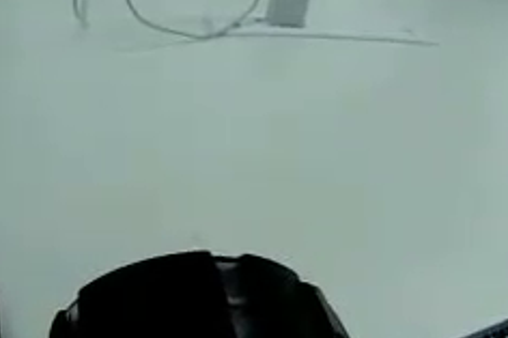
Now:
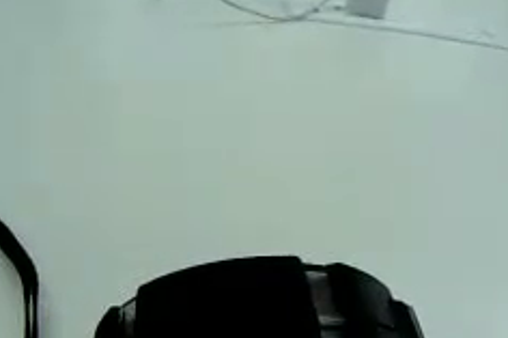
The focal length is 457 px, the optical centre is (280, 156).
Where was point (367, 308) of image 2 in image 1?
[273, 286]
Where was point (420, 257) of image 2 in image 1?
[349, 247]
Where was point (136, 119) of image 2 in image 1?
[72, 145]
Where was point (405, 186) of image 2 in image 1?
[330, 182]
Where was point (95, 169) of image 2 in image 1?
[38, 195]
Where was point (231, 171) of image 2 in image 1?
[164, 185]
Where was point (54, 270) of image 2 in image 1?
[10, 291]
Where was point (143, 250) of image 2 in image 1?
[88, 266]
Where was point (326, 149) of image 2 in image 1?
[252, 156]
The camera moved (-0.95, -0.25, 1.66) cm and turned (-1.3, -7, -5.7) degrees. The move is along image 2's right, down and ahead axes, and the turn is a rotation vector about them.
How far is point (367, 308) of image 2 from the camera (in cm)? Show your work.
In image 1: (273, 286)
Lens distortion: too large to triangulate
Estimated depth ~ 8.9 cm
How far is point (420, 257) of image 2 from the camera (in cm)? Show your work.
In image 1: (349, 247)
Lens distortion: too large to triangulate
Estimated depth ~ 22.1 cm
